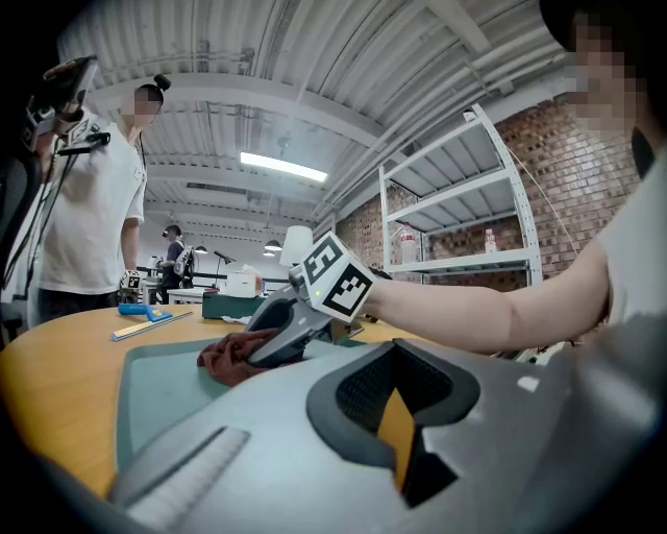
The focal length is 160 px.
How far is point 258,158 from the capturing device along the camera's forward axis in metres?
1.638

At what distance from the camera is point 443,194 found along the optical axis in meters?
0.757

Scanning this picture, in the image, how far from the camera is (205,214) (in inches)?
137.39

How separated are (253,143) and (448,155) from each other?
2.647m

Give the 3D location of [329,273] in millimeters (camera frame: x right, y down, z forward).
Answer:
(-6, 9, 161)

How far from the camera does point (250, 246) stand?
4.713 m

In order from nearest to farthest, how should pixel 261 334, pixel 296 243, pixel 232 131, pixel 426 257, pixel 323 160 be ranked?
pixel 261 334 < pixel 296 243 < pixel 426 257 < pixel 232 131 < pixel 323 160

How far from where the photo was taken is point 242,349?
169mm

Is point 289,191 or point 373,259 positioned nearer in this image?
point 373,259

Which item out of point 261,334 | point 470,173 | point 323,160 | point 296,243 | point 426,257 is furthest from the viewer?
point 323,160

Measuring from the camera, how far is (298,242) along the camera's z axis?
2.190 ft

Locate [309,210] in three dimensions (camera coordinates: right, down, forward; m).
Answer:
(-0.722, -1.497, 4.126)

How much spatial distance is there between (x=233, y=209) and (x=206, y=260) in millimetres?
1847

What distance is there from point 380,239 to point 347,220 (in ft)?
3.766

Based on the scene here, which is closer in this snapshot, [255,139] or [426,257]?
[426,257]

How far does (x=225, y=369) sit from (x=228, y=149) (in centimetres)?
321.3

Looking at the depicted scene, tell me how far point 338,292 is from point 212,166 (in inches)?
147.34

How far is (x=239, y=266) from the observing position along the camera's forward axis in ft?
14.026

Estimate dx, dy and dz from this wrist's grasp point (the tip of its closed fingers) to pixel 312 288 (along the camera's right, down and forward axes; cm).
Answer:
(-3.3, -2.8, 5.9)

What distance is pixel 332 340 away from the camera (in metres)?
0.188

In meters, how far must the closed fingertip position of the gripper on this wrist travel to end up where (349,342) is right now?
0.247

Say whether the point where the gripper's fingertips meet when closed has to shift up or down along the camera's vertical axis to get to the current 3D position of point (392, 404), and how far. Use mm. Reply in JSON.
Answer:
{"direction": "down", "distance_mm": 110}

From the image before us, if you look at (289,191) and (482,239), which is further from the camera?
(289,191)

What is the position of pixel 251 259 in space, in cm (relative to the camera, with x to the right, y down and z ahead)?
(-266.1, -18.5, 465.5)

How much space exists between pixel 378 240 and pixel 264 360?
7.734ft

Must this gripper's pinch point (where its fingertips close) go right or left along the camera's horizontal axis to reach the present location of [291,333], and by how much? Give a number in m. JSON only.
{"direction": "left", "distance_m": 0.061}

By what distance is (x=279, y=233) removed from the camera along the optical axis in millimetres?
4947
